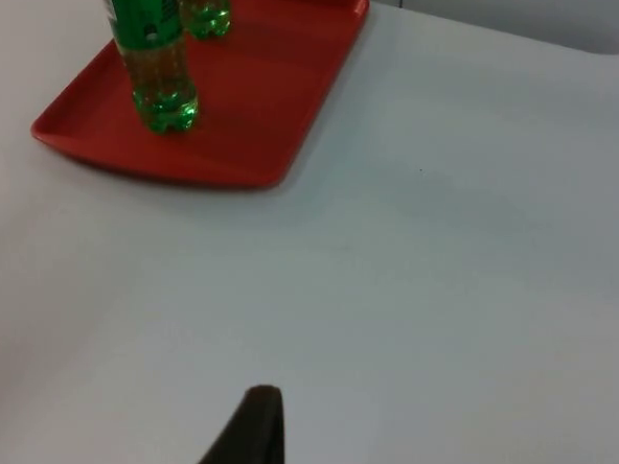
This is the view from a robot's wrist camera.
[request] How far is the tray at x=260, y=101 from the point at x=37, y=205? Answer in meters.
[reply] They're about 0.240 m apart.
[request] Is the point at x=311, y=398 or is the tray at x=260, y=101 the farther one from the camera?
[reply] The tray at x=260, y=101 lies farther out.
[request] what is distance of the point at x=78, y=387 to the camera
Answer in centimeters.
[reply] 44.6 cm from the camera.
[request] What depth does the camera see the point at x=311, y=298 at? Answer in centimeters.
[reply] Estimated at 49.0 cm.
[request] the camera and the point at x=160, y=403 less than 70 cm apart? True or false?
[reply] true
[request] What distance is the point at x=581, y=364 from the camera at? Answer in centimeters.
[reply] Somewhere near 44.1 cm.
